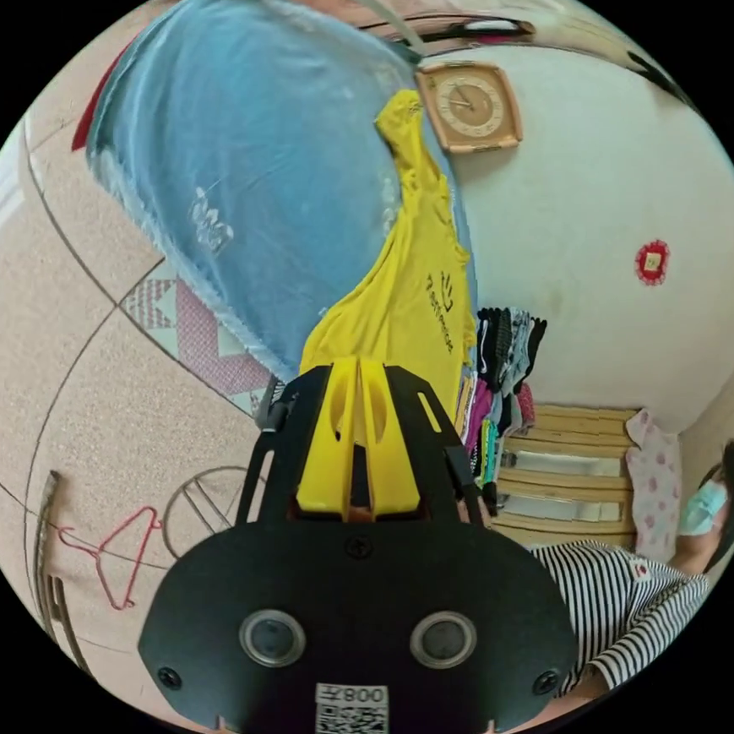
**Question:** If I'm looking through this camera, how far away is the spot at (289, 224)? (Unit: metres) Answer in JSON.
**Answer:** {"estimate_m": 0.220}

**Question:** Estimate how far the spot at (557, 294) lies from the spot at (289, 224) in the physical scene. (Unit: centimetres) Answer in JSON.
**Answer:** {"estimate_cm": 152.1}

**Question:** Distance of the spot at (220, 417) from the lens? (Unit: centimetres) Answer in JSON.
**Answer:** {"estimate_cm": 67.9}

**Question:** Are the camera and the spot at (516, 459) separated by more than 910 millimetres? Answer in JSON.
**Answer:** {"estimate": true}

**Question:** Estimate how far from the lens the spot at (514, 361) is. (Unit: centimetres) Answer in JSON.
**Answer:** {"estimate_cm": 109.0}

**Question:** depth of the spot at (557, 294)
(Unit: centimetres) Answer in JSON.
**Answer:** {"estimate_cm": 110.2}

